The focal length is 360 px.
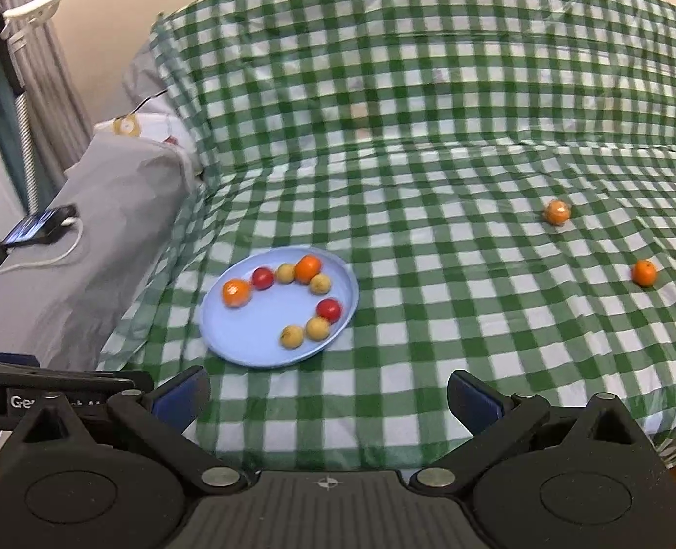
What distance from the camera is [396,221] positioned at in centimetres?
55.6

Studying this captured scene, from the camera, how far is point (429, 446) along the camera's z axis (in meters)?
0.31

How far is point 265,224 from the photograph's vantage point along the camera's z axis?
58.8 centimetres

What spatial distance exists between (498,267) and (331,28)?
1.832ft

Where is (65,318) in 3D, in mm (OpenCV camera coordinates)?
(-329, 50, 351)

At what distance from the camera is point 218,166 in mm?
719

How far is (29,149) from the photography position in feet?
1.96

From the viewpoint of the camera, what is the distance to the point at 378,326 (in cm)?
41.7

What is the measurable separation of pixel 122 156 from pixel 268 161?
1.043 ft

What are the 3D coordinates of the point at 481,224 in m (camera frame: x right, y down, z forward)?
(0.218, -0.077, 0.525)

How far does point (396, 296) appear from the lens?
44.8 centimetres

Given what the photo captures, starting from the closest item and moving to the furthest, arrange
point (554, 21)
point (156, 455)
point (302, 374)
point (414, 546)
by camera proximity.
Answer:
1. point (414, 546)
2. point (156, 455)
3. point (302, 374)
4. point (554, 21)

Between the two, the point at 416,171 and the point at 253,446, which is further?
the point at 416,171

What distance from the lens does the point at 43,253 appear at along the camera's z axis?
1.208 ft

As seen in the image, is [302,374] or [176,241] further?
[176,241]

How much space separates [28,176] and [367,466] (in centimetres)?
91.7

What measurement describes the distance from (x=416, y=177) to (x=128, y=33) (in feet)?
2.94

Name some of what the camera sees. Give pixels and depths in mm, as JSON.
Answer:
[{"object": "checked backrest", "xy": [430, 65], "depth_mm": 648}, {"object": "light blue plate", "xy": [244, 334], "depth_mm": 429}]
